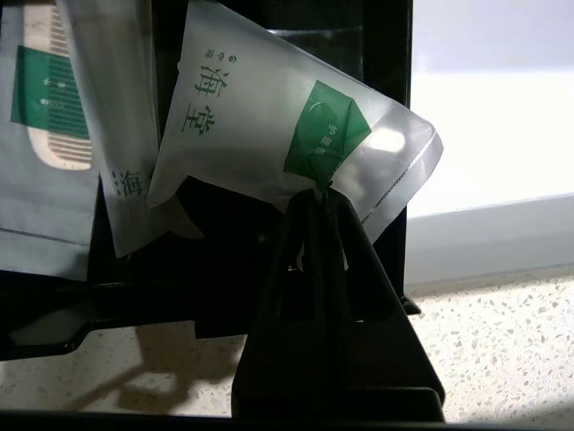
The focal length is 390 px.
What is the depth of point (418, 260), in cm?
25.5
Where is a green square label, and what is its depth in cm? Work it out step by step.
Pixel: (45, 93)
Endpoints: (45, 129), (60, 55)
Apparent size = sqrt((60 - 45)**2 + (129 - 55)**2) = 76 px
Actual size ~ 2.8 cm
Distance from the camera = focal length * actual size / apparent size = 390 * 2.8 / 76 = 14.4 cm
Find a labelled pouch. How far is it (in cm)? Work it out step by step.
Pixel: (281, 127)
Endpoints: (172, 101), (439, 157)
Apparent size = sqrt((439 - 172)**2 + (157 - 101)**2) = 273 px
Actual size ~ 9.2 cm
Distance from the camera = focal length * actual size / apparent size = 390 * 9.2 / 273 = 13.1 cm
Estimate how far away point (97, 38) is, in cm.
13.6
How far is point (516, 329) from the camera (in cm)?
22.5
